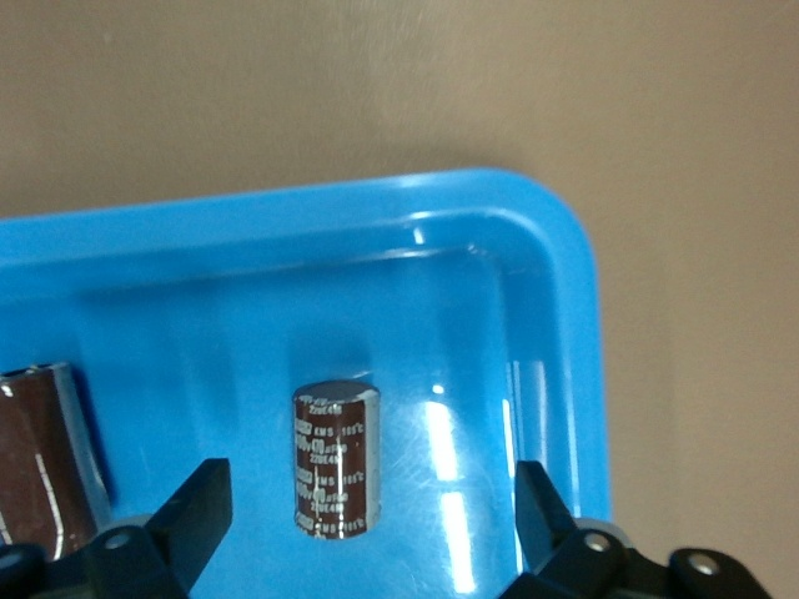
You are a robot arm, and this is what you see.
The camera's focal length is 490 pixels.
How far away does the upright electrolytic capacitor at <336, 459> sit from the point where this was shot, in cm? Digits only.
15.0
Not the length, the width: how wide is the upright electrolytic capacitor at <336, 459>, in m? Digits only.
0.027
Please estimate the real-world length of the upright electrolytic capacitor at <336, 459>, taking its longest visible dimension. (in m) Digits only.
0.052
